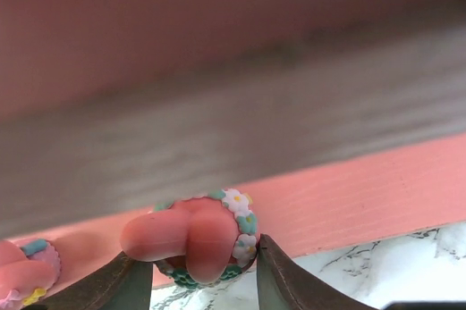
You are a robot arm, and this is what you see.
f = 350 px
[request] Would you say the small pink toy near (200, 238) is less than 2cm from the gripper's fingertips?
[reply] nope
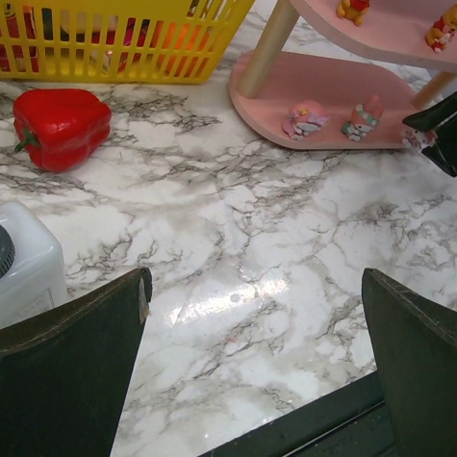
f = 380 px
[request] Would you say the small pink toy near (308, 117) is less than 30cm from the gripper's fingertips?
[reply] nope
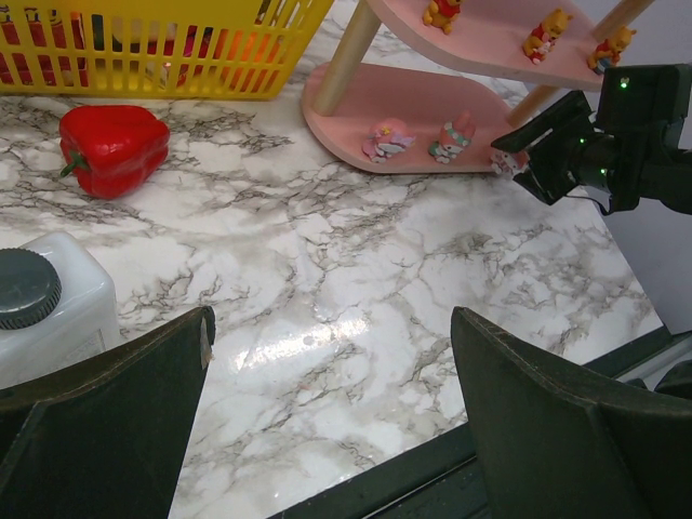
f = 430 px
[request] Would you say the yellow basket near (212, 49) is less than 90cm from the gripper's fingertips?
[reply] yep
